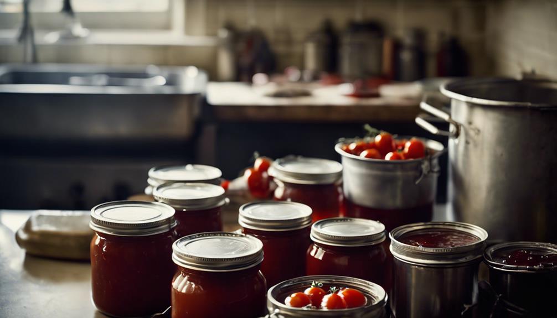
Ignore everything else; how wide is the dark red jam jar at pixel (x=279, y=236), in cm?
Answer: 8.3 centimeters.
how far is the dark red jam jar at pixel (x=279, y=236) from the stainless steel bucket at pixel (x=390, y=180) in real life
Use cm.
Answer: 16.3 centimeters.
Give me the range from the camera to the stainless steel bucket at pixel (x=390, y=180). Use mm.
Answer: 1223 millimeters.
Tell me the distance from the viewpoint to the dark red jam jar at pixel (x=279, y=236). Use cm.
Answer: 113.4 centimeters.
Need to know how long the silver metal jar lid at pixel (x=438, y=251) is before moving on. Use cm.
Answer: 8.9 centimeters.
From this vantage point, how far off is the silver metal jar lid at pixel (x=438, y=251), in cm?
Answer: 103.3 centimeters.
